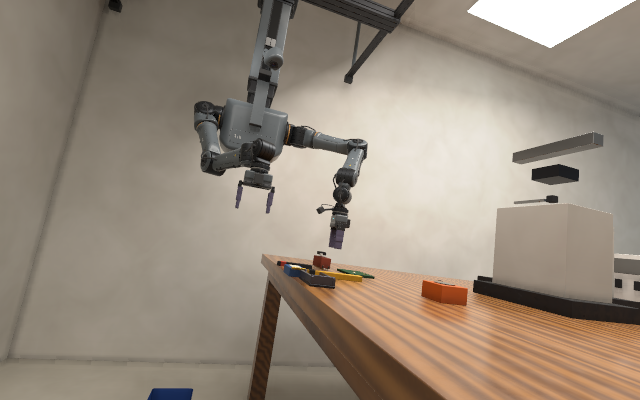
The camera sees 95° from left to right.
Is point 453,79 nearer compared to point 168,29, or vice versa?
point 168,29

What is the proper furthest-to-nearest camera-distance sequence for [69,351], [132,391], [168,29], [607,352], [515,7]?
1. [515,7]
2. [168,29]
3. [69,351]
4. [132,391]
5. [607,352]

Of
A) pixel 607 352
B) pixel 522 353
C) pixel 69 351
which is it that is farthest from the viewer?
pixel 69 351

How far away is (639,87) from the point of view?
3301 millimetres

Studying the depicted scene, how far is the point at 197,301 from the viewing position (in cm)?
215.4

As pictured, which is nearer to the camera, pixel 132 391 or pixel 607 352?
pixel 607 352

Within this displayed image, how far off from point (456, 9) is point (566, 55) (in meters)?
1.338

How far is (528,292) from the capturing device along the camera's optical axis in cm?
118.1

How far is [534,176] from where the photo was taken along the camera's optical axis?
2.031m

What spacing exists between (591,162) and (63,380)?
17.150 ft

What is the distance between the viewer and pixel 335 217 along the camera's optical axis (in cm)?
118.0

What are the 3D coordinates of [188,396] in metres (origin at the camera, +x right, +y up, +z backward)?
(-0.701, -1.048, -1.582)

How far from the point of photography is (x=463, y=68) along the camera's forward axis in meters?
3.075

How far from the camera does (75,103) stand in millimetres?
2029

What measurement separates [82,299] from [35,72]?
54.81 inches

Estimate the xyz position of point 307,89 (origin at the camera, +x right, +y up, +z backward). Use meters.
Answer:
(-0.107, 0.950, -2.550)

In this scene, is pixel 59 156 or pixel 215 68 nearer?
pixel 59 156

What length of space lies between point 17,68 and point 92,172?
28.51 inches

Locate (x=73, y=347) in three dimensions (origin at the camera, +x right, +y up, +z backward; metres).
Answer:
(-1.595, -0.954, -1.919)

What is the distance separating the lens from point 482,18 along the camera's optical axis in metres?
2.671

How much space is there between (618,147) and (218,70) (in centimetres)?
472.0

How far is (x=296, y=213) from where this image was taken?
242.5 cm

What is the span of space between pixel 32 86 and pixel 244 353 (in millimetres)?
2113
